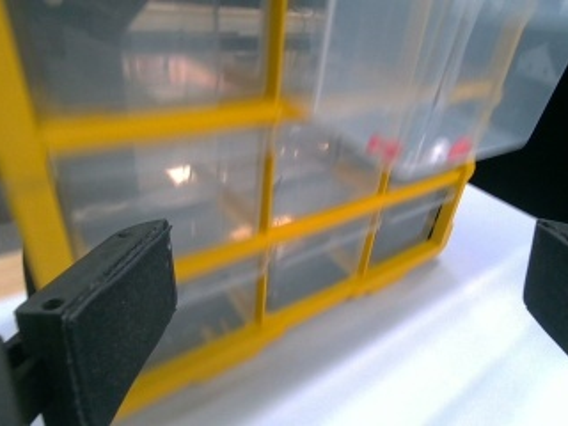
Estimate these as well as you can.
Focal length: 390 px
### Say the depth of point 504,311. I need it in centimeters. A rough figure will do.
Somewhere near 40 centimeters.

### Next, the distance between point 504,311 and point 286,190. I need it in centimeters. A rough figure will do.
Just about 29 centimeters.

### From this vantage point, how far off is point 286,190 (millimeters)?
That's 275 millimeters.

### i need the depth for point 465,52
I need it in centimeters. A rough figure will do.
14 centimeters, roughly.

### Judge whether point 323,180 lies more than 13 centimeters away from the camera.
Yes

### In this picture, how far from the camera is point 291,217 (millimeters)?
Close to 291 millimeters.

